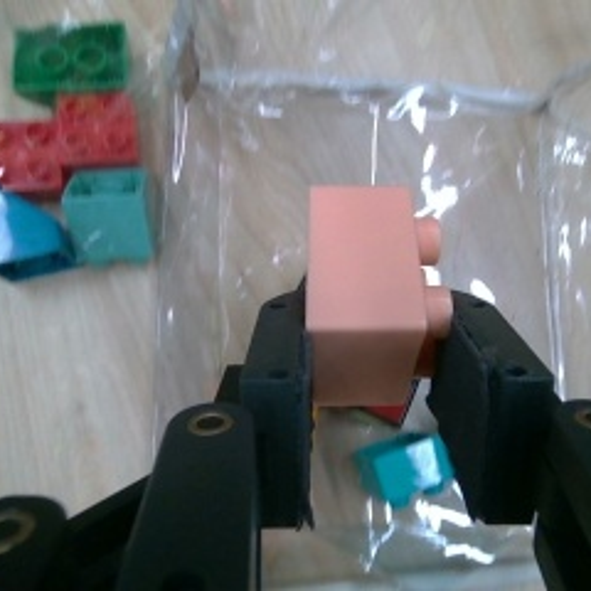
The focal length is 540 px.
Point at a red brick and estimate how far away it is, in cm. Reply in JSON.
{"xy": [67, 139], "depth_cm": 22.5}
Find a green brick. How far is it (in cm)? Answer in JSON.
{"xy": [70, 60], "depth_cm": 23.1}
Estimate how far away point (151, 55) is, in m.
0.261
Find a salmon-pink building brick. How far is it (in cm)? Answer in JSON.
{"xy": [365, 294], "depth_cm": 8.8}
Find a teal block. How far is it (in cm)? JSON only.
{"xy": [109, 215], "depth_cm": 21.9}
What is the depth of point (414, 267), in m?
0.090
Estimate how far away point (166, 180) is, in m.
0.252
